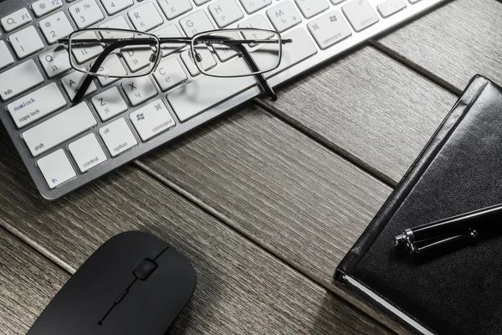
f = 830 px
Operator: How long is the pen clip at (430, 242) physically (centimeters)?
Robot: ~4.4 cm
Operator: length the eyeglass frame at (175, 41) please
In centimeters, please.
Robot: ~12.2 cm
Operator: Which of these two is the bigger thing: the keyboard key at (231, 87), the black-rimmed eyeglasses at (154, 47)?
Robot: the black-rimmed eyeglasses
